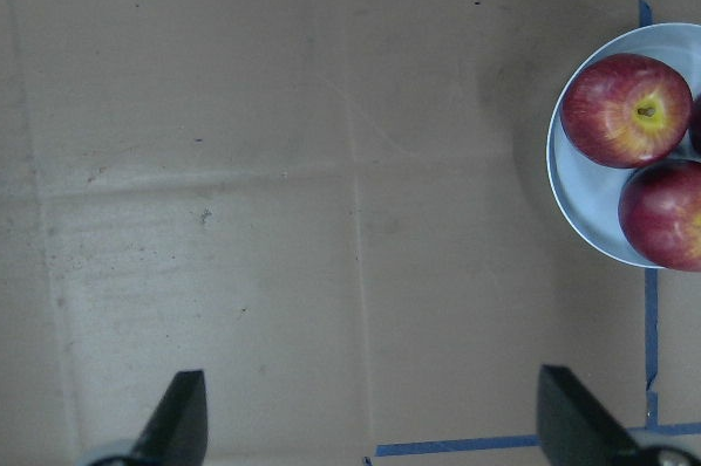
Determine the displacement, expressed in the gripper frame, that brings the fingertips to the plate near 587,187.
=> Move 7.3 inches right, 1.1 inches up and 10.3 inches forward.
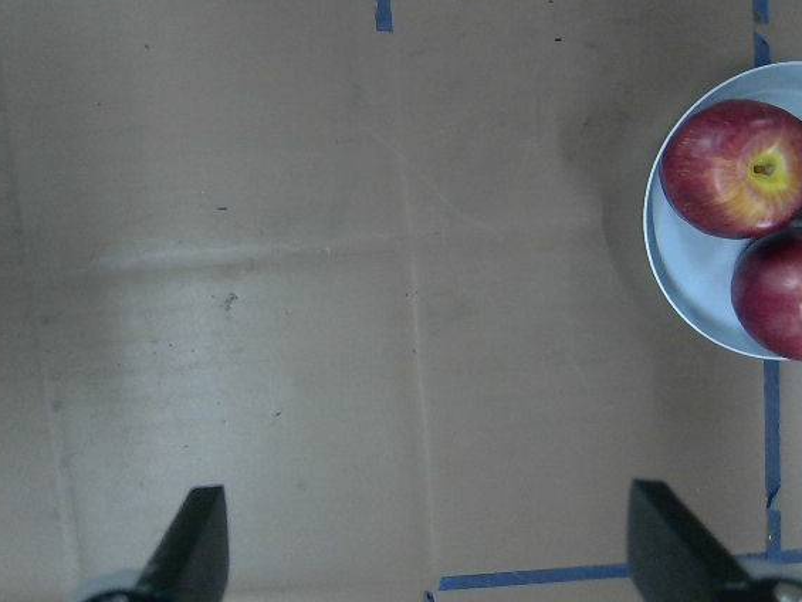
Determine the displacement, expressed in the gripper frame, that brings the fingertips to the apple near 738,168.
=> Move 7.1 inches right, 3.4 inches up and 7.9 inches forward.
